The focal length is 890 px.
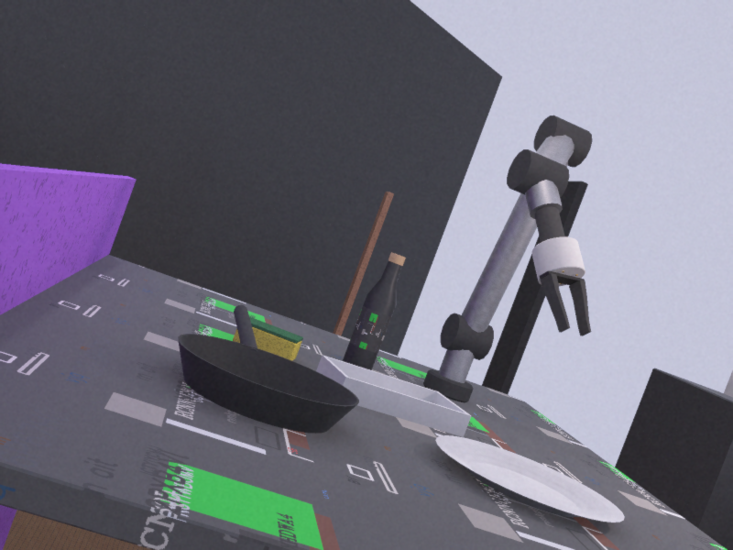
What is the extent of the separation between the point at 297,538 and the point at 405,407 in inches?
26.50

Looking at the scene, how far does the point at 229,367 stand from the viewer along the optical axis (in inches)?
47.32

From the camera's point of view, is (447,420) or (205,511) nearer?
(205,511)

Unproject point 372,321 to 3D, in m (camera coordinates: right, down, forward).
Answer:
(0.011, 0.088, 1.705)

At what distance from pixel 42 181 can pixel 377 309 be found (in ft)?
2.611

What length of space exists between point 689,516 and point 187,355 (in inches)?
70.96

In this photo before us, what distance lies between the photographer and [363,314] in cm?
171.6

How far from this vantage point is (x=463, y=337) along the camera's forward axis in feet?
5.783

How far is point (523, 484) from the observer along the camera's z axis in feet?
3.948

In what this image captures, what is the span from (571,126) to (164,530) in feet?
4.077

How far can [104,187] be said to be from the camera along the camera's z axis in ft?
5.156

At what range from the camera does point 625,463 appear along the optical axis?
2790 mm

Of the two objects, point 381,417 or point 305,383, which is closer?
point 305,383

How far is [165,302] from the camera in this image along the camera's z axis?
1.637 metres

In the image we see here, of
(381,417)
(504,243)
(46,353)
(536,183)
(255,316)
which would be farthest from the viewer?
(255,316)

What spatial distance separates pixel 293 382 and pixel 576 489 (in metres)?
0.425

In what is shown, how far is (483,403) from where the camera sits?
187.7 cm

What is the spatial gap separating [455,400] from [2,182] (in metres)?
1.103

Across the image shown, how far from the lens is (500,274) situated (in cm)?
174.4

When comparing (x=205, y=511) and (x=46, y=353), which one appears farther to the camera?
(x=46, y=353)

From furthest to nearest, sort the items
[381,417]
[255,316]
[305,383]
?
[255,316]
[381,417]
[305,383]

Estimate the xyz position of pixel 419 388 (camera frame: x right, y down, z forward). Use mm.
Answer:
(89, 192, 1516)

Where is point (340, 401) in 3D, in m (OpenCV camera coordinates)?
(-0.034, 0.165, 1.164)
